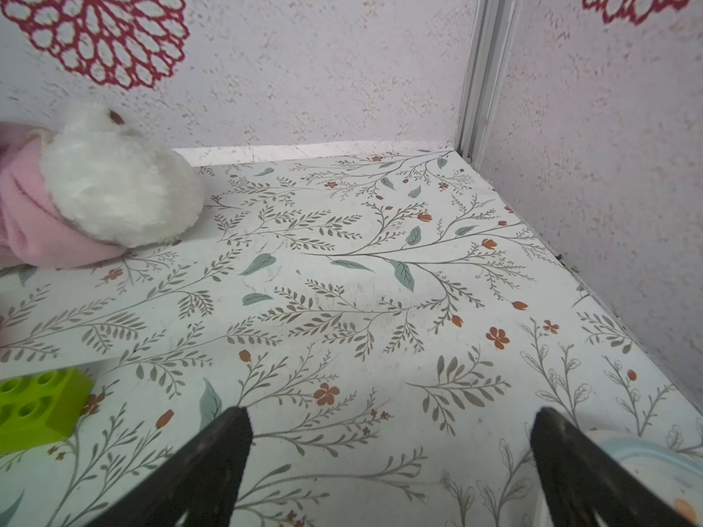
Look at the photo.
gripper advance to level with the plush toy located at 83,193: 13.4 centimetres.
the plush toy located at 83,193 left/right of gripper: Left.
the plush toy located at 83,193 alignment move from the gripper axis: 21.3 centimetres left / 3.5 centimetres up.
